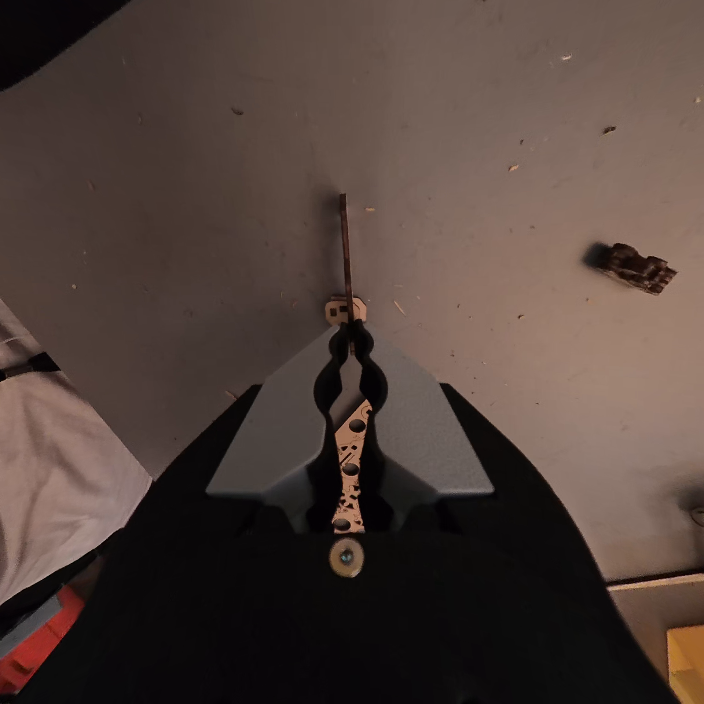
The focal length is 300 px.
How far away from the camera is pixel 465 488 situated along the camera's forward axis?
6.5 centimetres

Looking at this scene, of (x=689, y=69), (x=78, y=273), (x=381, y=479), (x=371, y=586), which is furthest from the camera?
(x=78, y=273)

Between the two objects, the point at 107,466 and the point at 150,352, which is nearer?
the point at 150,352

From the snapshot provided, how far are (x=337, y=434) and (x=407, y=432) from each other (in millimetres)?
115

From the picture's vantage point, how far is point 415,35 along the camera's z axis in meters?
0.117

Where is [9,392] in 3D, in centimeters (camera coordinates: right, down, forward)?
(-25.5, 3.0, 22.0)

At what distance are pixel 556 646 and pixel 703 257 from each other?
18.9 centimetres

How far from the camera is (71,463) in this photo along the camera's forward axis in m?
0.250

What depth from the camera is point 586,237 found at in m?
0.139

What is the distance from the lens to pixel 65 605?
1314 millimetres

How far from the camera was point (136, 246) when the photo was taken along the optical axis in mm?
154

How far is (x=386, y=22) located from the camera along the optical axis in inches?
4.56

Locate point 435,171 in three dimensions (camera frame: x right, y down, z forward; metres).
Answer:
(0.038, -0.081, 0.133)

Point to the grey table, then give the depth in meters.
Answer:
(190,190), 0.142 meters

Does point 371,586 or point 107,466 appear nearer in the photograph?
point 371,586

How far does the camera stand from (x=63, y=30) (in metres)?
0.119

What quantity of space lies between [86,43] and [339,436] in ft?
0.719

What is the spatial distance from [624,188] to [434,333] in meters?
0.103
